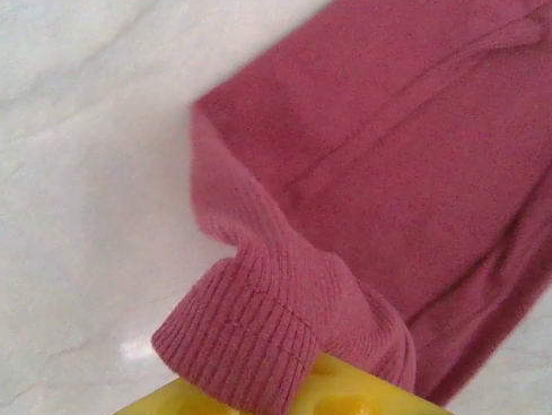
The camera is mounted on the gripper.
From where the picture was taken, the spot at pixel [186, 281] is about 0.21 m away.
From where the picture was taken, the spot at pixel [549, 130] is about 0.25 m away.
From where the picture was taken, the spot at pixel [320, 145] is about 0.21 m away.
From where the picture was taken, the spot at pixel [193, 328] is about 0.07 m away.
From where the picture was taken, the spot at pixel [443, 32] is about 0.21 m away.
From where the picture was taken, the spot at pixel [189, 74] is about 0.18 m away.
